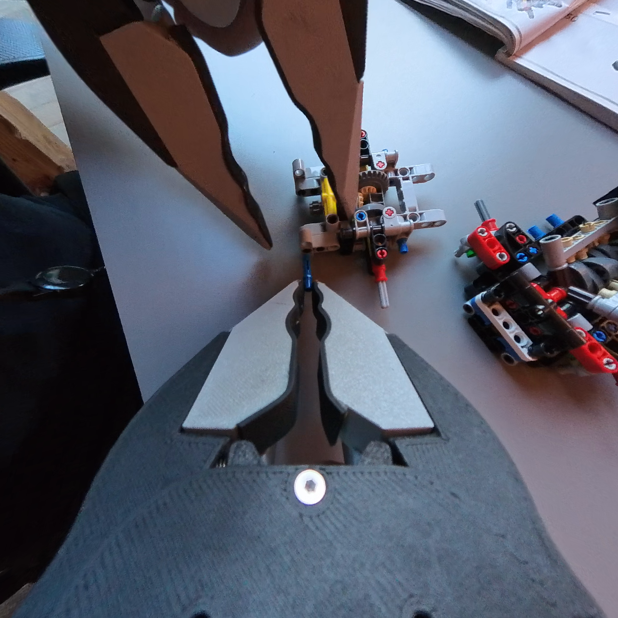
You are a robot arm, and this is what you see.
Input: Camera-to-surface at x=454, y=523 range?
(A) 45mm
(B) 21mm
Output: A
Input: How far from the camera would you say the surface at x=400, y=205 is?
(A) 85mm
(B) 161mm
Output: B
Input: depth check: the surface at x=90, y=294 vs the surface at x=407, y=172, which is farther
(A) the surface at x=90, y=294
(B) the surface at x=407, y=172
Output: A
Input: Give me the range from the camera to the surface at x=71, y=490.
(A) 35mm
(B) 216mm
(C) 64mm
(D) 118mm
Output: B
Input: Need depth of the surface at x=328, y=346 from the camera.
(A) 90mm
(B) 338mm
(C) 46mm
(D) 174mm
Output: A
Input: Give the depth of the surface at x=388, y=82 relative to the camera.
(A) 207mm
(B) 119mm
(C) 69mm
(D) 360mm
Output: A
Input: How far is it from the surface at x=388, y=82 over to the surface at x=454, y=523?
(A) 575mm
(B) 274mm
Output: B
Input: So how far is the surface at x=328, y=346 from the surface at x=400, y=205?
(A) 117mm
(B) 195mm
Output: A
